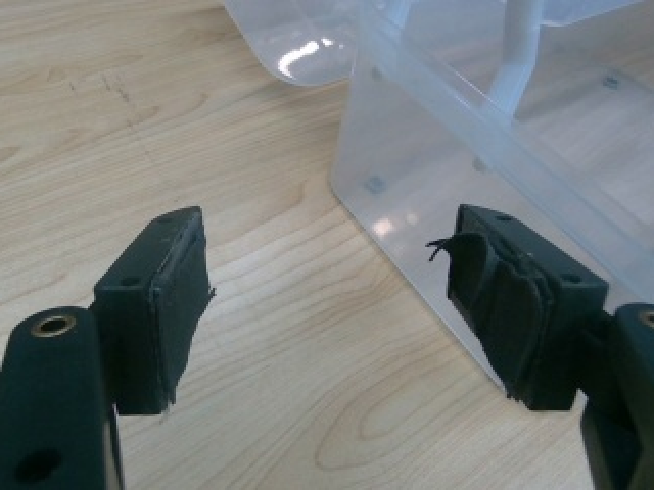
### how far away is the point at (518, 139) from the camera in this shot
~14.2 centimeters

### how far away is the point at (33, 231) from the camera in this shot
~20.9 centimeters

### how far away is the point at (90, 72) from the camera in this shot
~28.5 centimeters

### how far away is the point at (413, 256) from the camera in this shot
~21.7 centimeters

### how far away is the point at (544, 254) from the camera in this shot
~8.6 centimeters

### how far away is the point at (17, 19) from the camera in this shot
~30.4 centimeters

